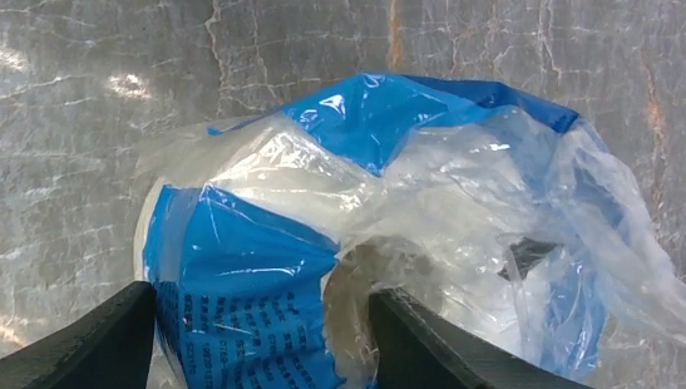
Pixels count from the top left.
**Of the crumpled blue roll at (x=276, y=304) and the spot at pixel (x=116, y=127), which is a longer way from the camera?**
the spot at pixel (x=116, y=127)

**Depth-wise, the spot at pixel (x=379, y=123) or the spot at pixel (x=69, y=64): which comes first?**
the spot at pixel (x=379, y=123)

**Check which of the spot at pixel (x=304, y=29) and the spot at pixel (x=671, y=360) is farther from the camera.**
the spot at pixel (x=671, y=360)

**What's the range from the camera to the spot at pixel (x=137, y=79)?**
8.1 inches

**Report the depth value at the spot at pixel (x=103, y=269).**
7.9 inches

**I want to know how far the spot at pixel (x=304, y=29) is from the crumpled blue roll at (x=276, y=304).**
5.9 inches

